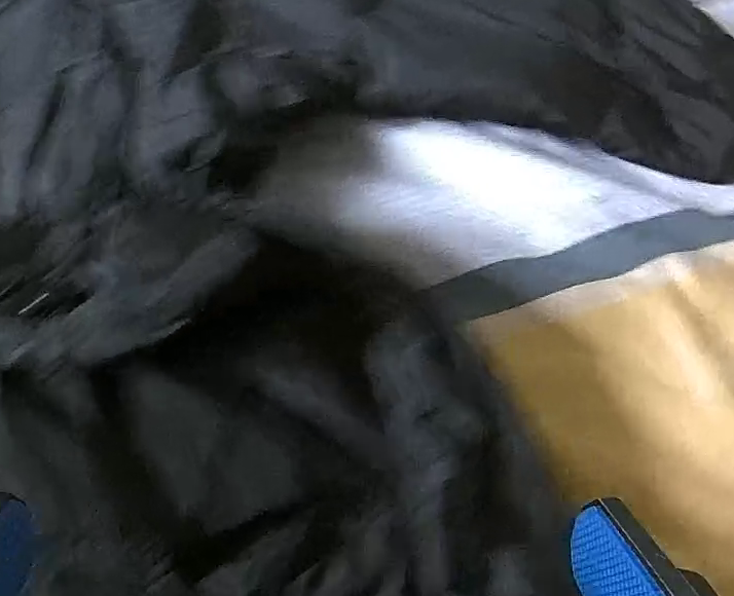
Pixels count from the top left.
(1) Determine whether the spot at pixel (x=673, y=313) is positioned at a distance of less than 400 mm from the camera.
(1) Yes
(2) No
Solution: (1) Yes
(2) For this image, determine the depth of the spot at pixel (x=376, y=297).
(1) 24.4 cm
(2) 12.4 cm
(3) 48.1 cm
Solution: (1) 24.4 cm
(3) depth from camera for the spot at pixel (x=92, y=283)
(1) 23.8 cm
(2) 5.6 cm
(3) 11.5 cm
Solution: (1) 23.8 cm
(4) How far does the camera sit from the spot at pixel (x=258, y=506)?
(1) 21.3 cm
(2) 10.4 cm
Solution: (1) 21.3 cm
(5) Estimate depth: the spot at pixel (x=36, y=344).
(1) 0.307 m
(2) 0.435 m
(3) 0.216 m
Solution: (3) 0.216 m
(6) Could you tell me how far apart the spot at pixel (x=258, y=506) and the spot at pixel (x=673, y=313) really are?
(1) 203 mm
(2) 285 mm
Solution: (1) 203 mm
